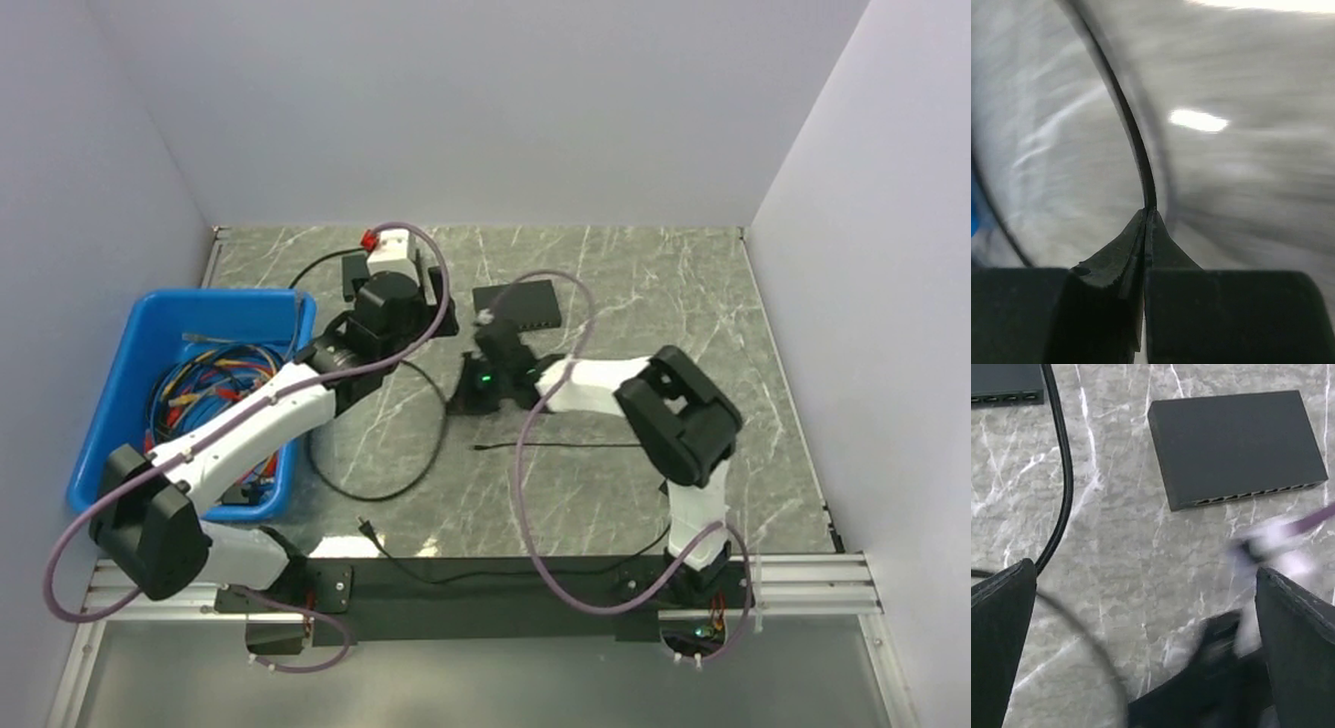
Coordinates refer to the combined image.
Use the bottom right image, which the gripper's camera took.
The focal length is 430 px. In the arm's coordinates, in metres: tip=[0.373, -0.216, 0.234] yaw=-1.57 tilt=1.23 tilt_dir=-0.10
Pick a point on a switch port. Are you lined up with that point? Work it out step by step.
Switch port: at (1257, 491)
Going straight down, the gripper lands at: (1080, 629)
Offset right in the image ≈ 0.147 m
Offset up in the image ≈ 0.127 m
Image right, in the arm's axes = (cos(yaw), sin(yaw)) = (cos(-1.57), sin(-1.57)) = (0.001, -1.000)
Image up, in the arm's axes = (-sin(yaw), cos(yaw)) = (1.000, 0.001)
Move = offset right * image right + offset up * image up = 0.147 * (0.001, -1.000) + 0.127 * (1.000, 0.001) = (0.127, -0.147) m
Goal = tip + move = (0.373, -0.216) + (0.127, -0.147) = (0.500, -0.363) m
Distance to move = sqrt(0.127^2 + (-0.147)^2) = 0.194 m
Lined up (within 0.02 m)? 0.194 >= 0.02, so no
